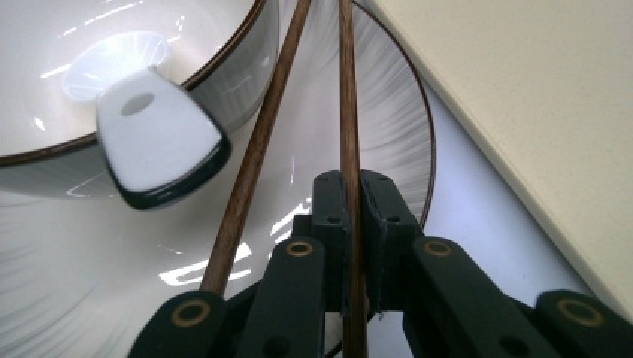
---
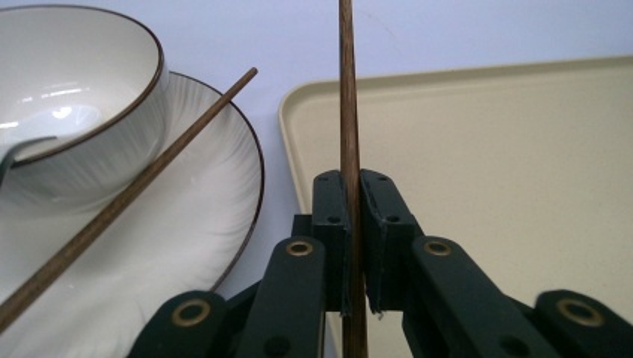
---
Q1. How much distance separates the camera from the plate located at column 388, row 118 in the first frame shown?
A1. 13.2cm.

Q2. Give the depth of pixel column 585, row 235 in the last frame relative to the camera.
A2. 19.2cm.

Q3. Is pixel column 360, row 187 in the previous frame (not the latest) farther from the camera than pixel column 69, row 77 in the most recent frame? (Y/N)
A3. N.

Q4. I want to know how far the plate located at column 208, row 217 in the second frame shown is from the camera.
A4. 17.4cm.

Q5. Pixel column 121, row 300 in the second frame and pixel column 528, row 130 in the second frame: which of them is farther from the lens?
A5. Pixel column 528, row 130 in the second frame.

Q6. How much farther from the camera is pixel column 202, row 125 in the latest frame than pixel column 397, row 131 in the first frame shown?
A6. 5.4cm.

